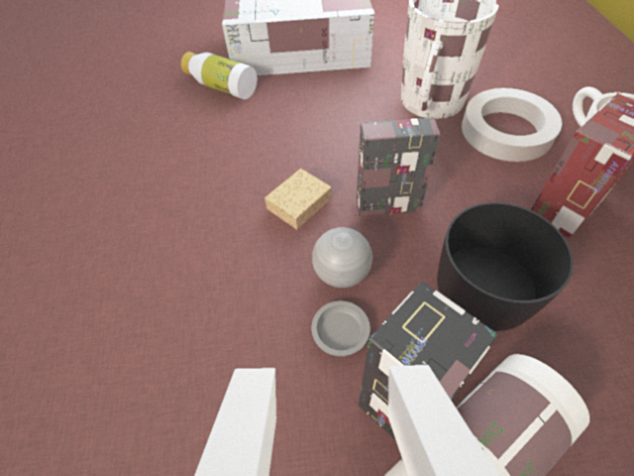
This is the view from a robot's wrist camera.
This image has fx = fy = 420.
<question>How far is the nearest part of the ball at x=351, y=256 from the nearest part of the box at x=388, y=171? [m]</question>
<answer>About 0.05 metres</answer>
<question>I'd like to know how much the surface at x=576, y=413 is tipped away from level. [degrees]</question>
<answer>About 38 degrees</answer>
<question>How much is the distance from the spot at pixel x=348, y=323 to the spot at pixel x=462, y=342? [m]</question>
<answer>About 0.17 metres</answer>
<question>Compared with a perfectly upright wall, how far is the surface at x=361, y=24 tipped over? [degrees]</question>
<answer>About 0 degrees</answer>
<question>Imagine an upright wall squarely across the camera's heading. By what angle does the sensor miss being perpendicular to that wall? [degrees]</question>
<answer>About 36 degrees</answer>
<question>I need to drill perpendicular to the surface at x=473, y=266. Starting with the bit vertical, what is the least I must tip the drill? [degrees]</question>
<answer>About 0 degrees</answer>
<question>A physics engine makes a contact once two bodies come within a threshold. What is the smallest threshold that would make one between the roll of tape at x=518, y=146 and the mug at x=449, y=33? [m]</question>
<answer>About 0.01 metres</answer>
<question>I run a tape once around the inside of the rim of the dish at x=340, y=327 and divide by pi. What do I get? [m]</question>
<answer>About 0.04 metres</answer>
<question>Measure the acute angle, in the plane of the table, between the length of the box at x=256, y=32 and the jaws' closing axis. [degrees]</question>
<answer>About 3 degrees</answer>
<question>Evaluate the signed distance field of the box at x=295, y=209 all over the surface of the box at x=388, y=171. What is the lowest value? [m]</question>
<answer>About 0.03 metres</answer>
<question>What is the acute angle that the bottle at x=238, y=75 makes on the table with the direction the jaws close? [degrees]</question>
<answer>About 32 degrees</answer>
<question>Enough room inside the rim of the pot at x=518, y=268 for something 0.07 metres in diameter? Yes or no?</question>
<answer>Yes</answer>
